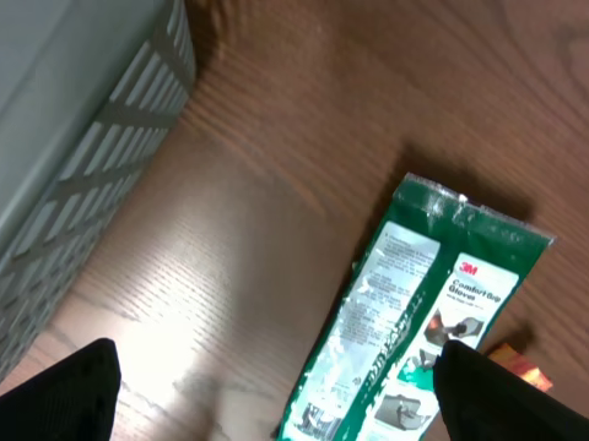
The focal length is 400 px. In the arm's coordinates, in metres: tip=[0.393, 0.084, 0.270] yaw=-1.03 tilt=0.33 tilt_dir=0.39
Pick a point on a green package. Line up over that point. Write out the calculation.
Green package: at (452, 252)
Where the gripper would land: (259, 217)
Offset right in the image ≈ 0.165 m
Offset up in the image ≈ -0.026 m
Image right, in the arm's axes = (cos(yaw), sin(yaw)) = (cos(-1.03), sin(-1.03)) = (0.515, -0.857)
Image up, in the arm's axes = (-sin(yaw), cos(yaw)) = (0.857, 0.515)
Move = offset right · image right + offset up · image up = 0.165 · (0.515, -0.857) + (-0.026) · (0.857, 0.515) = (0.063, -0.155) m
Target = tip + move = (0.393, 0.084) + (0.063, -0.155) = (0.456, -0.071) m
Distance to move = √(0.063² + (-0.155)²) = 0.167 m
Lined up before the move (within 0.02 m)? 0.167 ≥ 0.02, so no
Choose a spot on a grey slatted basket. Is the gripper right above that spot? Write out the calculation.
Grey slatted basket: at (84, 121)
Where the gripper would land: (259, 217)
Offset right in the image ≈ -0.066 m
Offset up in the image ≈ 0.062 m
Image right, in the arm's axes = (cos(yaw), sin(yaw)) = (cos(-1.03), sin(-1.03)) = (0.515, -0.857)
Image up, in the arm's axes = (-sin(yaw), cos(yaw)) = (0.857, 0.515)
Move = offset right · image right + offset up · image up = -0.066 · (0.515, -0.857) + 0.062 · (0.857, 0.515) = (0.019, 0.088) m
Target = tip + move = (0.393, 0.084) + (0.019, 0.088) = (0.412, 0.172) m
Distance to move = √(0.019² + 0.088²) = 0.090 m
Lined up (within 0.02 m)? 0.090 ≥ 0.02, so no
